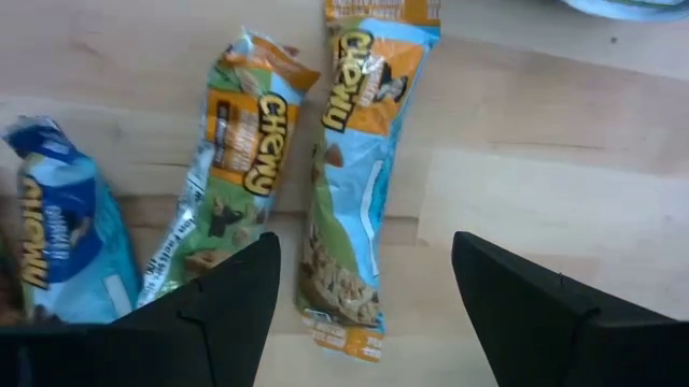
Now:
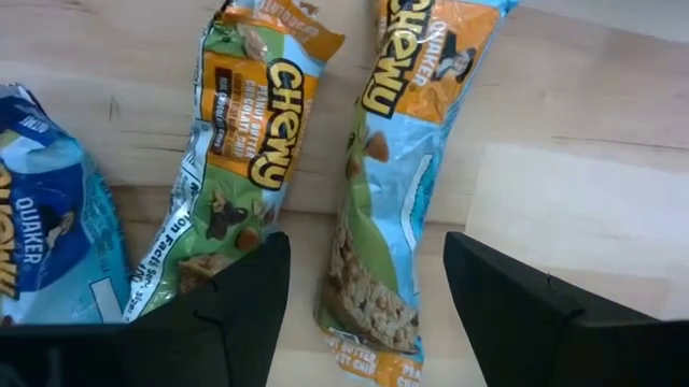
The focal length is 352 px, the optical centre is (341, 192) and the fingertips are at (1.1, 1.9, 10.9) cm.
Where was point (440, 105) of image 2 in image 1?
[384, 121]
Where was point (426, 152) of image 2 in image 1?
[377, 158]
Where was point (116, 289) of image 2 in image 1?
[125, 282]
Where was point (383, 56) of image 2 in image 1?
[336, 84]
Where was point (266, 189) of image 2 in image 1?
[258, 195]
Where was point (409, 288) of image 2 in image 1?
[368, 271]
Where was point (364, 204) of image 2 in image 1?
[326, 202]
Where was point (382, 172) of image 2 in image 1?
[340, 176]
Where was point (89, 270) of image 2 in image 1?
[102, 266]
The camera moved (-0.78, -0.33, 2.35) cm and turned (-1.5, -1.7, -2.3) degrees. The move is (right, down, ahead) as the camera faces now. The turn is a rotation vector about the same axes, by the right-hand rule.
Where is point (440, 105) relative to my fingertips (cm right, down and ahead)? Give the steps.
Same point in image 1: (384, 121)
Lens distortion: small
Corrected for the turn = (384, 121) rotated by (1.5, 1.7, 2.3) degrees = (398, 113)
Parallax in x = 398 − 440 = -42 px
Pixels from centre = 398 − 341 = 57 px
Depth = (focal length × move right − pixels from centre × move ahead) / parallax = (352 × (-0.78) − 57 × 2.35) / (-42) = (-274.56 − 133.95) / (-42) = -408.51 / (-42) = 9.7 cm
Right of the camera = (x − centre x) × depth / focal length = (440 − 341) × 9.7 / 352 = 2.7 cm
Down from the camera = (y − centre y) × depth / focal length = (105 − 192) × 9.7 / 352 = -2.4 cm
Offset = (right, down, depth) − fingertips = (2.7, -2.4, 9.7) − (1.1, 1.9, 10.9) = (1.6, -4.3, -1.2) cm
Between the fingers? no
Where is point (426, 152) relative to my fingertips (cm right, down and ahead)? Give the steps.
Same point in image 1: (377, 158)
Lens distortion: small
Corrected for the turn = (377, 158) rotated by (1.5, 1.7, 2.3) degrees = (389, 150)
Parallax in x = 389 − 426 = -37 px
Pixels from centre = 389 − 341 = 48 px
Depth = (focal length × move right − pixels from centre × move ahead) / parallax = (352 × (-0.78) − 48 × 2.35) / (-37) = (-274.56 − 112.8) / (-37) = -387.36 / (-37) = 10.5 cm
Right of the camera = (x − centre x) × depth / focal length = (426 − 341) × 10.5 / 352 = 2.5 cm
Down from the camera = (y − centre y) × depth / focal length = (152 − 192) × 10.5 / 352 = -1.2 cm
Offset = (right, down, depth) − fingertips = (2.5, -1.2, 10.5) − (1.1, 1.9, 10.9) = (1.4, -3.1, -0.4) cm
Between the fingers? no
